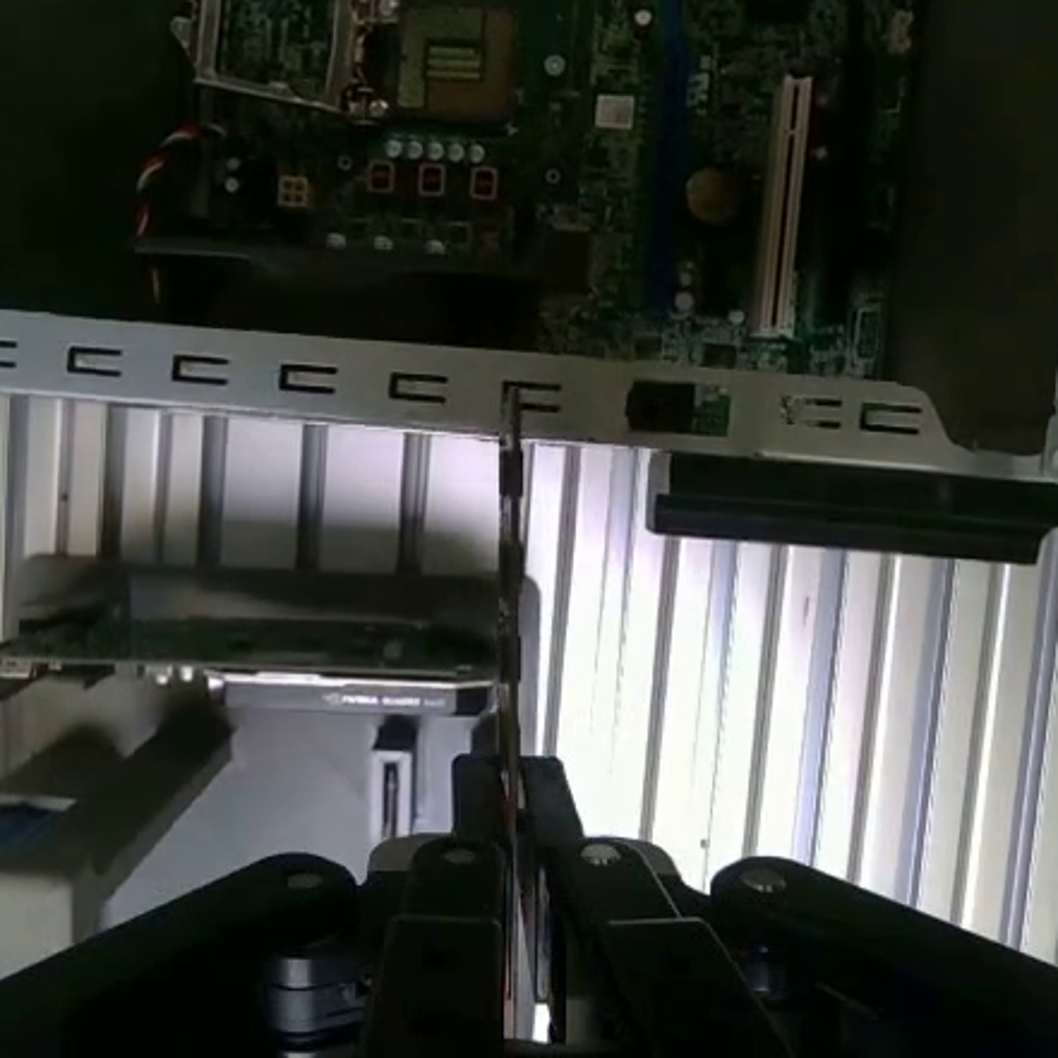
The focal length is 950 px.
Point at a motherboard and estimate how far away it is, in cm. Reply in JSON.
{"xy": [624, 116], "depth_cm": 33.5}
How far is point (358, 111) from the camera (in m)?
0.34
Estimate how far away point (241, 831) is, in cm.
36.6
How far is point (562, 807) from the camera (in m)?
0.14
